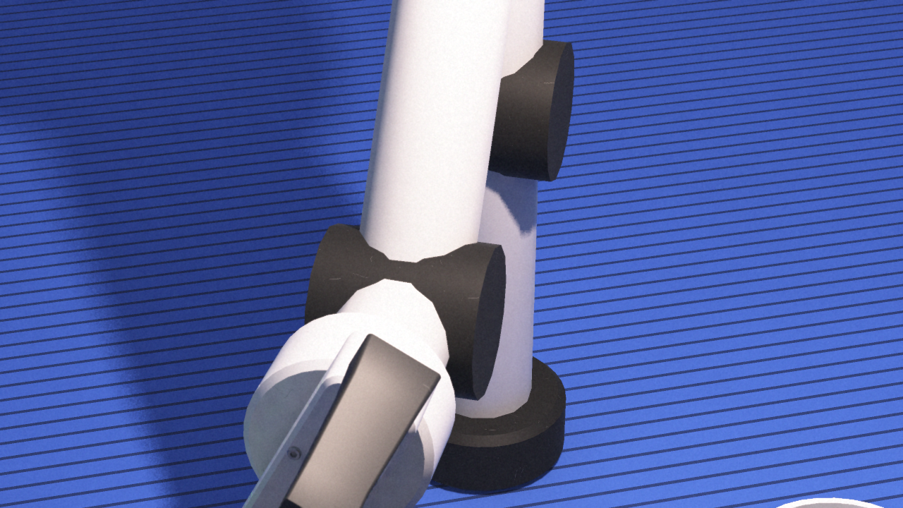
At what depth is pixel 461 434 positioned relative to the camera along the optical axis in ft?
3.337

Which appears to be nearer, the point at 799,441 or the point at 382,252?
the point at 382,252

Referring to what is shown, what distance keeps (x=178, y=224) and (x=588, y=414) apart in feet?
0.980

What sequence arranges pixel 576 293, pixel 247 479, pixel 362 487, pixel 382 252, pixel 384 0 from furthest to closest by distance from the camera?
pixel 384 0 → pixel 576 293 → pixel 247 479 → pixel 382 252 → pixel 362 487

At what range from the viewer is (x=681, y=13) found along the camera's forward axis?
148.2 cm

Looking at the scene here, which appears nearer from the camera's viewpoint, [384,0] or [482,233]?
[482,233]

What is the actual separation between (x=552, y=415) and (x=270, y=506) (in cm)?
31.8

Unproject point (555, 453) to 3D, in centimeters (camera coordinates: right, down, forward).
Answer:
(5.2, 10.0, 104.5)

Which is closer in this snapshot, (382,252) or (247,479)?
(382,252)

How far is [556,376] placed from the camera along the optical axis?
1.060 metres

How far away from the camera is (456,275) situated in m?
0.835

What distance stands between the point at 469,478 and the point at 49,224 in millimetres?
353

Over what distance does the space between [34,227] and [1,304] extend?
0.266ft

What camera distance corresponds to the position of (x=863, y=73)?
1408 mm

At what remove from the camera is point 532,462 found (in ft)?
3.381

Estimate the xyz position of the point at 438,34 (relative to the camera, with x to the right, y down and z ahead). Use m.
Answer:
(-0.005, -0.089, 0.839)

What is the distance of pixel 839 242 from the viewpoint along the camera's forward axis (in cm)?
122.9

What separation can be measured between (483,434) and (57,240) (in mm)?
338

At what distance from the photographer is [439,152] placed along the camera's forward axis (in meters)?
0.840

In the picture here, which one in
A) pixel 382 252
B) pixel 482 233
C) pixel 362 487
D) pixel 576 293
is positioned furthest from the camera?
pixel 576 293

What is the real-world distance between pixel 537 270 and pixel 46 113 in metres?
0.363

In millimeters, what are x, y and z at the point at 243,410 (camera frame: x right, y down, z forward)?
(-109, 82, 1090)

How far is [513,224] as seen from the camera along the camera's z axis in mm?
971
